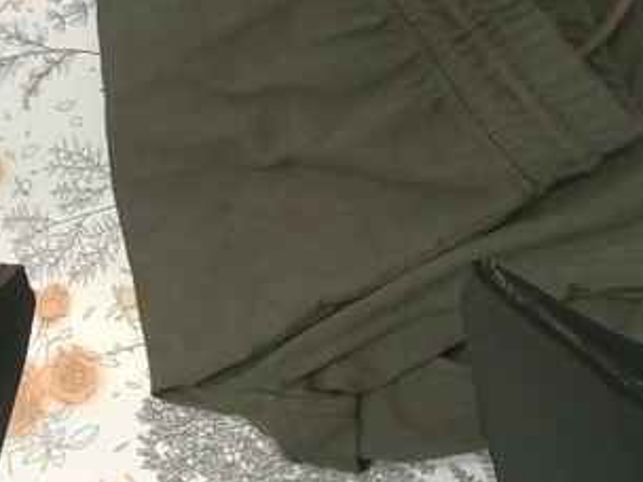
The depth of the point at x=405, y=468 is 38.5 centimeters.
Given the point at x=576, y=100 and the point at x=576, y=455, the farther one from the lens is the point at x=576, y=100.
The distance from the camera to the point at x=326, y=396 is 37.1 centimeters.
The segment joining the point at x=576, y=455 and the point at x=576, y=100 has a length of 24.4 centimeters.
